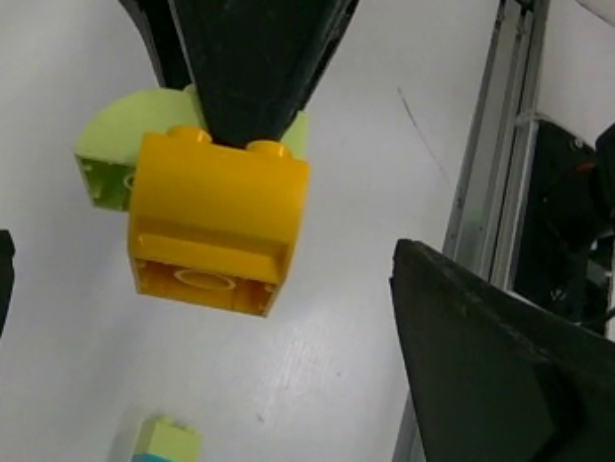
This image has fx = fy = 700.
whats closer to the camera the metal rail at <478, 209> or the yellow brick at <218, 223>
That's the yellow brick.
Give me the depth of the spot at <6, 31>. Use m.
I'd estimate 0.49 m.
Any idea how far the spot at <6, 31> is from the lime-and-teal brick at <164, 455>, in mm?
That's roughly 320 mm.
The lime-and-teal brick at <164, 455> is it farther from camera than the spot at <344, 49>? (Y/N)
N.
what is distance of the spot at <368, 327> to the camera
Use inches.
Its depth is about 22 in.
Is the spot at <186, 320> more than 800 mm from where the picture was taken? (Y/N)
N.
